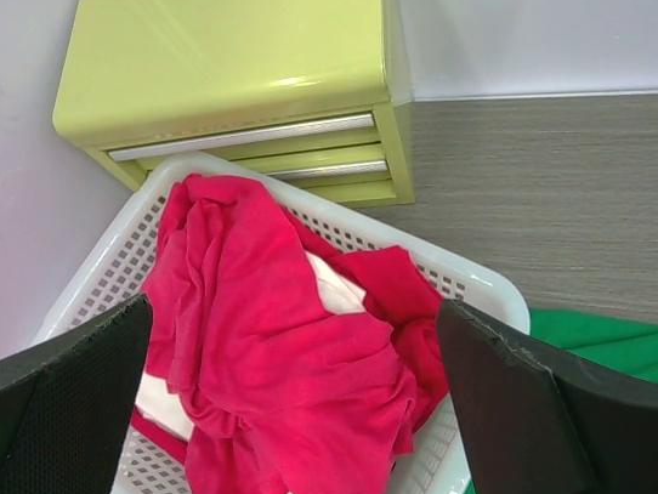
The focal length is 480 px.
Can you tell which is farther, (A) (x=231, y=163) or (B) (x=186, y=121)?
(A) (x=231, y=163)

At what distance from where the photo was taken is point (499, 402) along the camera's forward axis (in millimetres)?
108

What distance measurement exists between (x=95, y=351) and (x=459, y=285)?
270 mm

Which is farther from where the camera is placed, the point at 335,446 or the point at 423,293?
the point at 423,293

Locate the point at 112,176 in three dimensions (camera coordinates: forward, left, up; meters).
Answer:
(0.476, 0.221, 0.072)

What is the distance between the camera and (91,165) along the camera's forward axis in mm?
451

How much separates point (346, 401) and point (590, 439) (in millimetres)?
252

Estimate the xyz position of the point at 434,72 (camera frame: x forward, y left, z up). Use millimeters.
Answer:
(514, -112, 187)

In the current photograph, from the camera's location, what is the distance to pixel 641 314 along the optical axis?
38.0 centimetres

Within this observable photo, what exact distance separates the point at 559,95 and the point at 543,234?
6.16 inches

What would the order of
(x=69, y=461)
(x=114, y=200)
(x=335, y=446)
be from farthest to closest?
1. (x=114, y=200)
2. (x=335, y=446)
3. (x=69, y=461)

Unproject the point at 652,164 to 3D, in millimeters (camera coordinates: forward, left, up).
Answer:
(427, -284, 73)

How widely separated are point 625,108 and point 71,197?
1.725 ft

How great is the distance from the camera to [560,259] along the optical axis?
0.41m

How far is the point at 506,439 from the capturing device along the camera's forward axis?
10.4 centimetres

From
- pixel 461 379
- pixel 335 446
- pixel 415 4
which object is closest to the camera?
pixel 461 379

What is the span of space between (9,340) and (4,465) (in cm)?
37.9

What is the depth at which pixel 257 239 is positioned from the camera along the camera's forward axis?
14.70 inches

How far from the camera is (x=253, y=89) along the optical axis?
13.46 inches

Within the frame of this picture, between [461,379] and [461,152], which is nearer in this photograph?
[461,379]

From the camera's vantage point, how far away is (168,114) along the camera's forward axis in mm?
363

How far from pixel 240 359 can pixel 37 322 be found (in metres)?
0.21

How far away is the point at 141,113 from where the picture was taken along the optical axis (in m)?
0.36
